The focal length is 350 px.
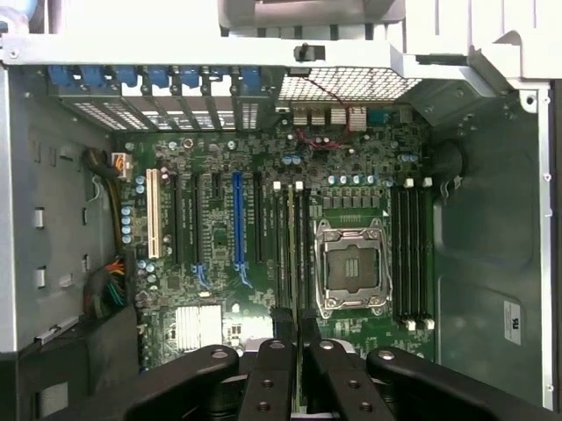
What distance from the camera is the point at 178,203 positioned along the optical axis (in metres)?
0.34

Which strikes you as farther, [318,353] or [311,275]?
[311,275]

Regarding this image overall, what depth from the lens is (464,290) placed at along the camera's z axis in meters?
0.32

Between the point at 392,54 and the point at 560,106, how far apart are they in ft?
0.38

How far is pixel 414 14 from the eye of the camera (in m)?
0.39

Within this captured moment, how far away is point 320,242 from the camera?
0.36 m

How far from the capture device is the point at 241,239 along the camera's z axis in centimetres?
34.5

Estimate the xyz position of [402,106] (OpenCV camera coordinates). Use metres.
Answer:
(0.120, -0.106, 0.338)

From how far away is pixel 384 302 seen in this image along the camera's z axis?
363 mm

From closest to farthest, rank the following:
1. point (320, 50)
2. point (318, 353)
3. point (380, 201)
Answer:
point (318, 353) < point (320, 50) < point (380, 201)

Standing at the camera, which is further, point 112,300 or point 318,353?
point 112,300

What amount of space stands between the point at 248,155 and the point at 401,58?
0.18m

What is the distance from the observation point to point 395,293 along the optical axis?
0.36 metres

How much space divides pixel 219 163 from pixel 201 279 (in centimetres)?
11.7

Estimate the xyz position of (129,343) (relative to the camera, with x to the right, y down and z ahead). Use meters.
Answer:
(-0.132, 0.113, 0.301)

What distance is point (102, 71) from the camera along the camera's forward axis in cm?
22.3

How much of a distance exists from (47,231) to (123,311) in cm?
9.8
